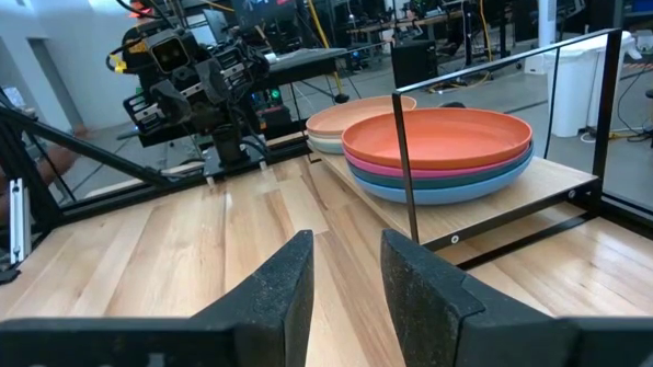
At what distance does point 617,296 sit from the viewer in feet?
0.91

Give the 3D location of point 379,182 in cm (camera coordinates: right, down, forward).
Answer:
(5.2, -0.1, 35.2)

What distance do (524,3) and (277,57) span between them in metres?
3.42

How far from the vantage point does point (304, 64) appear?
105.7 centimetres

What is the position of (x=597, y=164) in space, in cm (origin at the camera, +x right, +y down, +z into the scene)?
(26.7, -1.8, 35.1)

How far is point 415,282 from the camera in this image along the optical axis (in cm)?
7.8

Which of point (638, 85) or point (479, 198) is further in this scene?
point (638, 85)

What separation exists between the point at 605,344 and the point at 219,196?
0.63m

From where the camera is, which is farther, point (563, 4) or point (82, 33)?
point (82, 33)

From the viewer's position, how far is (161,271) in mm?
446

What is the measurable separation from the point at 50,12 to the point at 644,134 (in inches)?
216.86

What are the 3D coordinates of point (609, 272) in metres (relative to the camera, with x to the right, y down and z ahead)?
(0.238, 0.075, 0.300)

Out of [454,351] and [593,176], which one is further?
[593,176]

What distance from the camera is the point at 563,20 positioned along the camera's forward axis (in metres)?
3.54

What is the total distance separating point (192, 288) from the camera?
0.40 m

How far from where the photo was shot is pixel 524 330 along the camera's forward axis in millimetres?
45

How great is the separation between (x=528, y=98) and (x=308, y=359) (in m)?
3.37

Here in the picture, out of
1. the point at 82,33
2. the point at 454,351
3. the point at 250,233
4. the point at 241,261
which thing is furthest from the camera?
the point at 82,33

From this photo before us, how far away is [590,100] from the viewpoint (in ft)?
7.85

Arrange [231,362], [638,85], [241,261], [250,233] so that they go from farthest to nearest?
[638,85]
[250,233]
[241,261]
[231,362]

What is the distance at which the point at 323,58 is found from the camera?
3.433 feet

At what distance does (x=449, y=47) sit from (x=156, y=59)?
380.2 centimetres

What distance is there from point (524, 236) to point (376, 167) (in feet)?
0.56
